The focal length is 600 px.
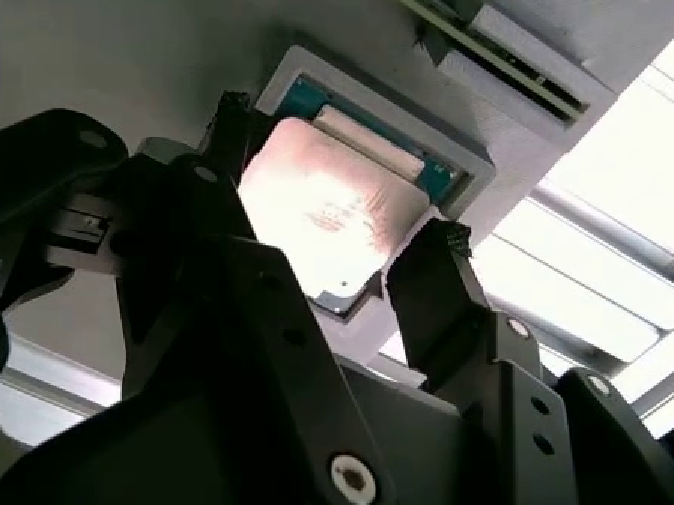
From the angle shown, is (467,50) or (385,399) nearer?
(385,399)

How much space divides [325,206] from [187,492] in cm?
9.5

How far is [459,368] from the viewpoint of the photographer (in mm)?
115

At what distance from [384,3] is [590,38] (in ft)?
0.157

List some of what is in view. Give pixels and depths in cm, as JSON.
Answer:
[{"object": "chip", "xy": [327, 211], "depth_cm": 15.0}]

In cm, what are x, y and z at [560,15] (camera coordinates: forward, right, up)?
(13.6, 5.0, 5.3)

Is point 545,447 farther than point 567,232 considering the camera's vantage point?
No

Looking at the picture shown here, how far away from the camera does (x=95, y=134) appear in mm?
101

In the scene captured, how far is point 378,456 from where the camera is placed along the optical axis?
69mm

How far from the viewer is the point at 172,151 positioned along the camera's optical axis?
119 millimetres

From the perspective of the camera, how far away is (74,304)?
0.605 ft

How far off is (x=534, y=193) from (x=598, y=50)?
43mm

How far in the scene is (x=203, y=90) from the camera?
0.145 m

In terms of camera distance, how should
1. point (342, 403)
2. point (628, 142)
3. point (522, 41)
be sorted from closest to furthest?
point (342, 403), point (522, 41), point (628, 142)

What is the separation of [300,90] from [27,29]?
0.068 m

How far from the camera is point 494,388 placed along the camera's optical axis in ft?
0.319

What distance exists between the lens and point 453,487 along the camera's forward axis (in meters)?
0.079

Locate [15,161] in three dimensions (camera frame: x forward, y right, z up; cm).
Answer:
(8.7, -4.9, 1.4)
